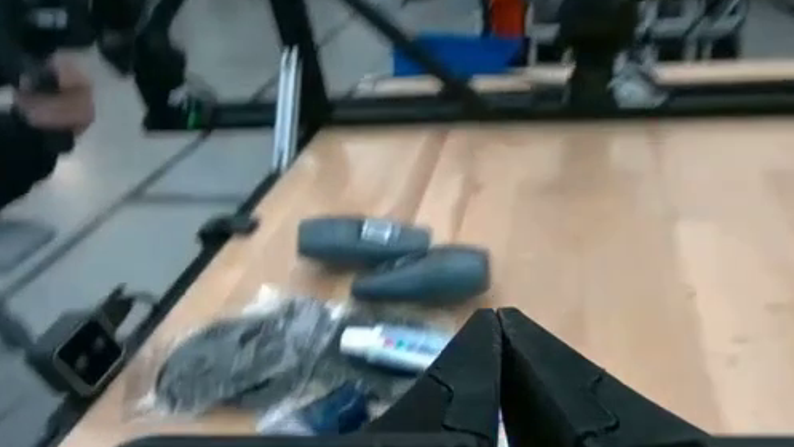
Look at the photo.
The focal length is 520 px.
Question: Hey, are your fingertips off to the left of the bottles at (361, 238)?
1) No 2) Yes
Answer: 1

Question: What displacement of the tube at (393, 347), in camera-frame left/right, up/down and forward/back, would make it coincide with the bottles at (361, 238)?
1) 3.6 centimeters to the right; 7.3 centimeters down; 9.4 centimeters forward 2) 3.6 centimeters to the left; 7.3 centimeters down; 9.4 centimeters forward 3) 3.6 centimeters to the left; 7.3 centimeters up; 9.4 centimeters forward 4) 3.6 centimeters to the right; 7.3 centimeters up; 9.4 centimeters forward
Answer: 3

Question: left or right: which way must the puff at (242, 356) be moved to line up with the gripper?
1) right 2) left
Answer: 1

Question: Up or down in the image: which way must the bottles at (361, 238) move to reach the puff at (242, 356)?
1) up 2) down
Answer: 2

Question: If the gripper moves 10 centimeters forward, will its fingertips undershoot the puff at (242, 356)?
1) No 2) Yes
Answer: 2

